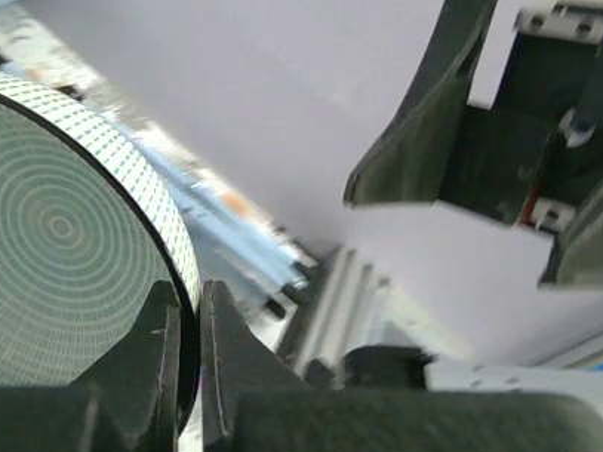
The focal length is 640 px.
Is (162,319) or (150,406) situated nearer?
(150,406)

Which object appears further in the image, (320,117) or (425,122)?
(320,117)

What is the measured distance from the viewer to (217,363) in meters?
0.092

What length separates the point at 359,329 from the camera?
77.9 cm

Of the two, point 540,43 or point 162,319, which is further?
point 540,43

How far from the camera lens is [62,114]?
11.7cm

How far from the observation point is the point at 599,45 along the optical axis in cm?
27.2

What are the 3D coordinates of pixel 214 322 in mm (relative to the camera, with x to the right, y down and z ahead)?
(-16, 17, 111)

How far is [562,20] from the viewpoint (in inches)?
11.37

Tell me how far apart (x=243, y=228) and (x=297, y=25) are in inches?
10.30

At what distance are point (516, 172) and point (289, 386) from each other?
0.231 metres

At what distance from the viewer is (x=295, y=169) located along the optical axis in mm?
839

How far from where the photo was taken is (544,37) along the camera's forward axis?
0.973 ft

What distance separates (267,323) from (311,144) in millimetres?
250

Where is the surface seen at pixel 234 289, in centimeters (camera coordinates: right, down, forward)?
(-7.3, 6.8, 67.8)

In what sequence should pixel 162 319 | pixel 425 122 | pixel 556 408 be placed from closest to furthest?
pixel 556 408, pixel 162 319, pixel 425 122

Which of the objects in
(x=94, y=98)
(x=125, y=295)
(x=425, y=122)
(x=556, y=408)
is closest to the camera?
(x=556, y=408)

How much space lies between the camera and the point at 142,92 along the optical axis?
2.704 ft

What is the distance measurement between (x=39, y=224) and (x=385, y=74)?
25.11 inches

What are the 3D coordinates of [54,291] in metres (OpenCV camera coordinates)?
(-0.068, 0.018, 0.167)

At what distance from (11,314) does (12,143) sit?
2.10 inches

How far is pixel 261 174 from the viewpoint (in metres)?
0.853
